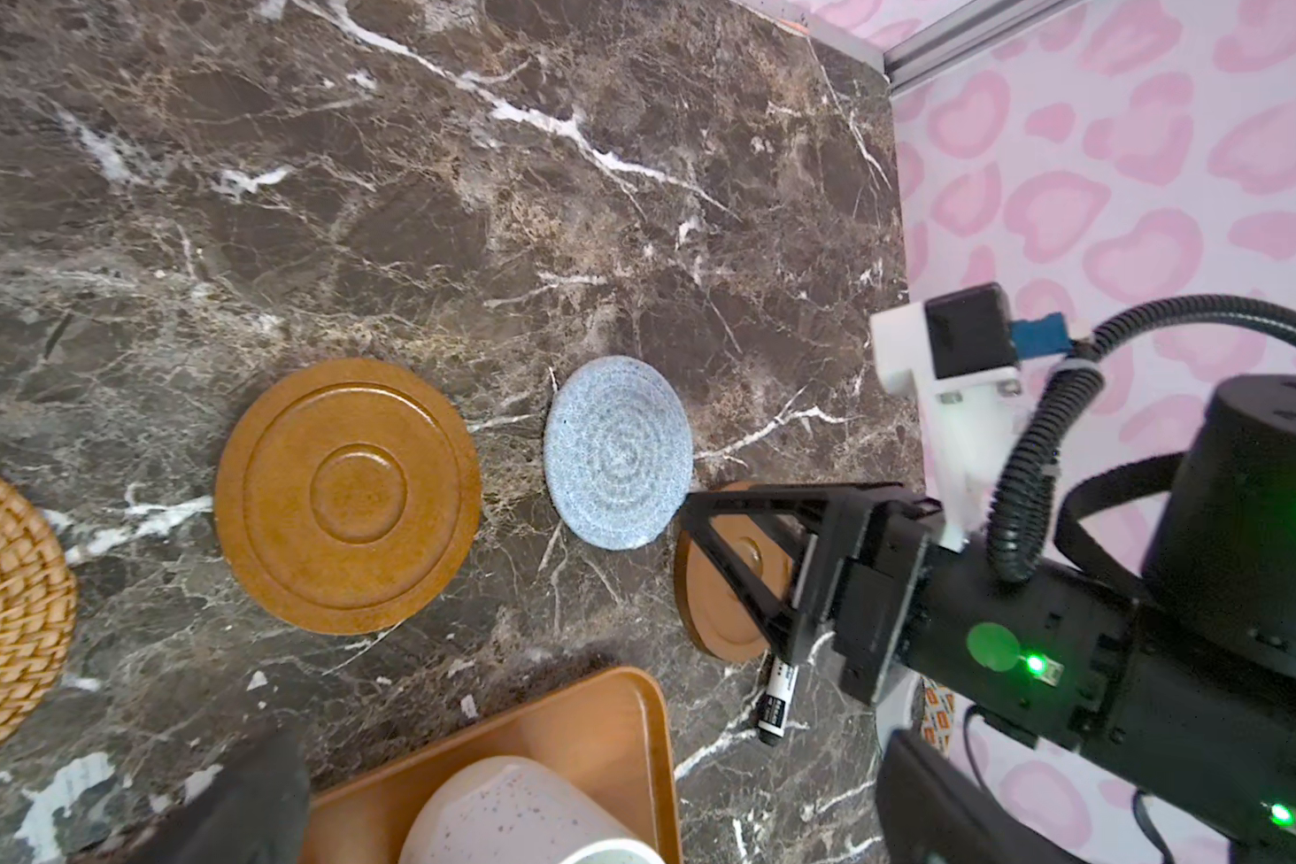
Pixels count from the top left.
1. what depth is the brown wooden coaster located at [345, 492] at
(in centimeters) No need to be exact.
In camera coordinates, the brown wooden coaster located at [345, 492] has a depth of 25 centimeters.
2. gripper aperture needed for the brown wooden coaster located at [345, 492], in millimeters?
The width of the brown wooden coaster located at [345, 492] is 106 millimeters.
